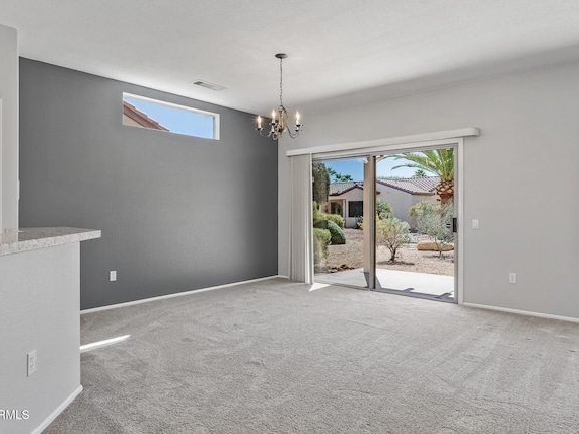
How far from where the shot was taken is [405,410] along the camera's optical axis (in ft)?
7.90

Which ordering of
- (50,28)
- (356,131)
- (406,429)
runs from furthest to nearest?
(356,131) → (50,28) → (406,429)

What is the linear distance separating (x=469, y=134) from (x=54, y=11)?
179 inches

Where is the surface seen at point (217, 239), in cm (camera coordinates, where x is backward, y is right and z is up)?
(-610, -112, -35)

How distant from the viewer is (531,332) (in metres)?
3.97

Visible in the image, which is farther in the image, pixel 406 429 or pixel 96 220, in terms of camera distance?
pixel 96 220

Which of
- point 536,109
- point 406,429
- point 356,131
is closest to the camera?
point 406,429

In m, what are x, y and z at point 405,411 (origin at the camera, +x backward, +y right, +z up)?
(-2.40, 0.70, -1.17)

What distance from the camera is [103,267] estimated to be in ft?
15.8

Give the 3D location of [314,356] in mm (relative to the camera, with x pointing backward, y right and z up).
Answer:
(-3286, 209, -1156)

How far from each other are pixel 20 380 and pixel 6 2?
2.83 metres

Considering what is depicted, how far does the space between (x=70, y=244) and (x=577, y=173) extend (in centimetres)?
486

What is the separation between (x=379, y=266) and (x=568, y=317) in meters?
2.36

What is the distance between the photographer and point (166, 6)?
3.09m

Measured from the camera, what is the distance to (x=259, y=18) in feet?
10.8

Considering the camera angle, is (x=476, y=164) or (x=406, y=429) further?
(x=476, y=164)

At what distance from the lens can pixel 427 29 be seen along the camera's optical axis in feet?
11.6

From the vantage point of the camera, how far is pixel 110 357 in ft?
10.5

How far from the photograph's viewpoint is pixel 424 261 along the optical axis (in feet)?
18.3

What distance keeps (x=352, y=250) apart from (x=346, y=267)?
0.30m

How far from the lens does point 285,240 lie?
7074mm

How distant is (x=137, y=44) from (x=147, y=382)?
10.0 feet

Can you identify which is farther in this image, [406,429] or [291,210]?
[291,210]
